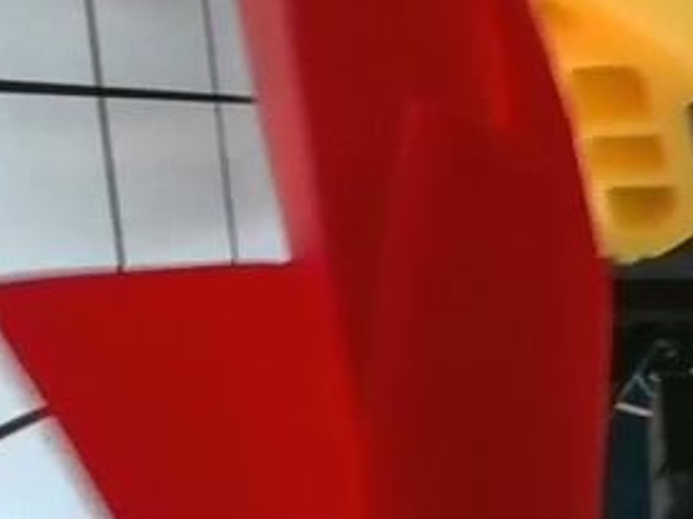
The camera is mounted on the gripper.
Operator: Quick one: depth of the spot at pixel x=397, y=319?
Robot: around 8.8 centimetres
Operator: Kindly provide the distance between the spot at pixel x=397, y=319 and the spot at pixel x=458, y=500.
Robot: around 1.6 centimetres
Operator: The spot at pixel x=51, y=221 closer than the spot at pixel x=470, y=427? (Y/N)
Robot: N
